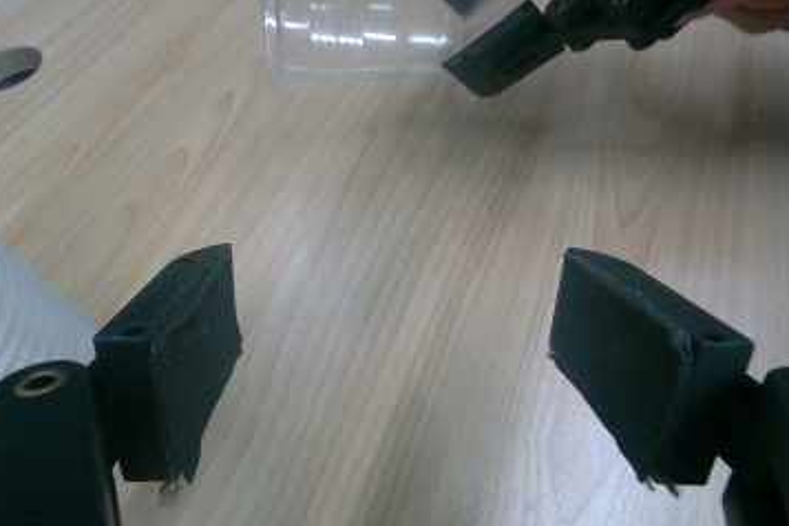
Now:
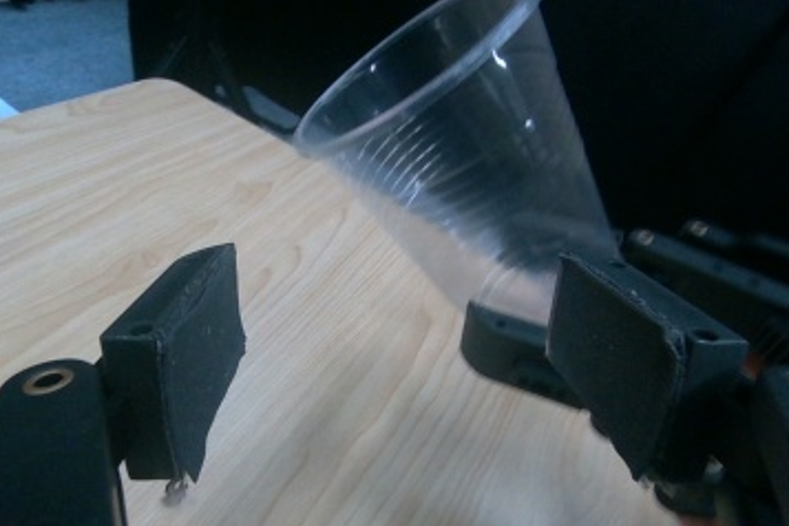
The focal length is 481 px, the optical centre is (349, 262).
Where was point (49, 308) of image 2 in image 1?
[119, 98]
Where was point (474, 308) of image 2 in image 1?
moved
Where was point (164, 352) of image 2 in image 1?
on the gripper
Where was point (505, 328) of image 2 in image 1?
moved
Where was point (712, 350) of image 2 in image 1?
on the gripper
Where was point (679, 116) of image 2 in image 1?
out of view
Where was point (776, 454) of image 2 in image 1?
on the gripper
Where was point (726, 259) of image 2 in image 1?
out of view
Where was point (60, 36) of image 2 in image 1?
out of view
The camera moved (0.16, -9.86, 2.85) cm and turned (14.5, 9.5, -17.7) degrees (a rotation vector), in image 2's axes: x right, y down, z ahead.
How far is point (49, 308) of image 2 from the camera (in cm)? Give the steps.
Match in image 1: (119, 98)
Lens distortion: small
Without the rotation = (119, 98) rotated by (-14.5, -9.5, 17.7) degrees = (80, 142)
Shift in y = 142 - 308 = -166 px
Pixels from centre = 142 - 262 = -120 px
Depth = (focal length × move down - pixels from centre × move ahead) / shift = (481 × (-9.86) - (-120) × 2.85) / (-166) = (-4742.66 - (-342)) / (-166) = -4400.66 / (-166) = 26.5 cm
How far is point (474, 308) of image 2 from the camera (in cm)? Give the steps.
Match in image 1: it moved, so can't triangulate
Depth ≈ 14.3 cm
